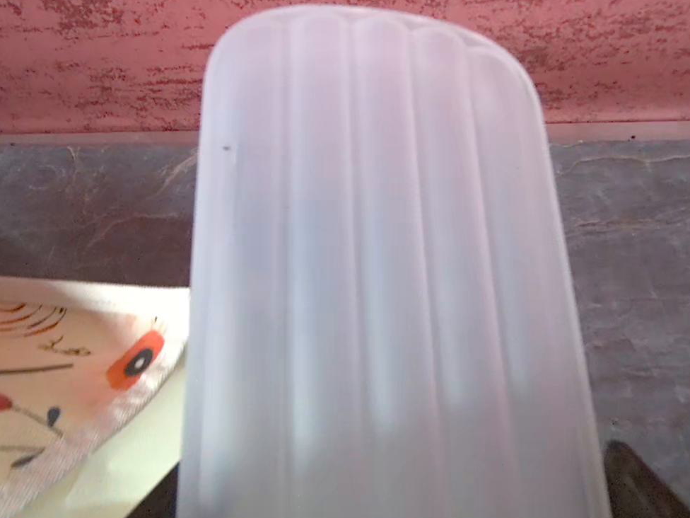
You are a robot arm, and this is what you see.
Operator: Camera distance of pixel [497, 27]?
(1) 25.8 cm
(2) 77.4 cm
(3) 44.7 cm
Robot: 1
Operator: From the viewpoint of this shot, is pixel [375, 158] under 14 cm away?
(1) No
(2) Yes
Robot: 2
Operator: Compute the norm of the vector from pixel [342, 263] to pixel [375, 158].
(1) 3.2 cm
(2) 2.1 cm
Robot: 2
